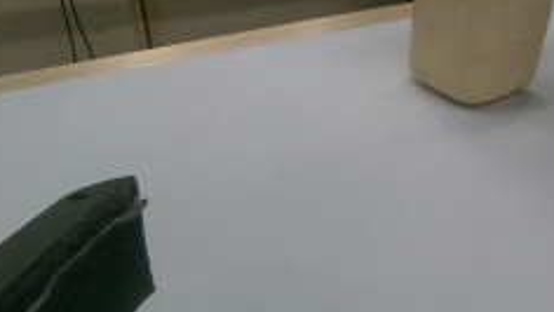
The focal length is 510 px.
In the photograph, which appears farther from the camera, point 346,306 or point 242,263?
point 242,263

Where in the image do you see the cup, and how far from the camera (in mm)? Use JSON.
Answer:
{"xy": [484, 12], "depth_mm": 327}

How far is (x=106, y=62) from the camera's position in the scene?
1.705 feet

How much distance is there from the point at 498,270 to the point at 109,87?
31.6 cm

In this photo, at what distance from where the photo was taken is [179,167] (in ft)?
1.054

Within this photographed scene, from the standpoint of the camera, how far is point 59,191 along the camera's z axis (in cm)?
30.4

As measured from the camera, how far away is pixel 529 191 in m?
0.288

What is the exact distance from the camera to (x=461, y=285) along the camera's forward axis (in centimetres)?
23.2

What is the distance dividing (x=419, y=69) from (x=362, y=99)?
0.175 feet

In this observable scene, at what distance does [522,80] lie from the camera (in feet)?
1.232

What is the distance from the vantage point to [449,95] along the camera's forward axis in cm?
37.6

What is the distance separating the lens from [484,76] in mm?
351

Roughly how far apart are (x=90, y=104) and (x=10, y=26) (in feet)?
3.781

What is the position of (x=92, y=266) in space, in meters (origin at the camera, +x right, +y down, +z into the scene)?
(-0.027, 0.016, 0.078)

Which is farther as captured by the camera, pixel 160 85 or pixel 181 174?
pixel 160 85

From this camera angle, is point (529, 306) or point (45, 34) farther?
point (45, 34)

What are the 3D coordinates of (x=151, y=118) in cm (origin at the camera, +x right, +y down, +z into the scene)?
(-8.7, -2.6, 37.2)
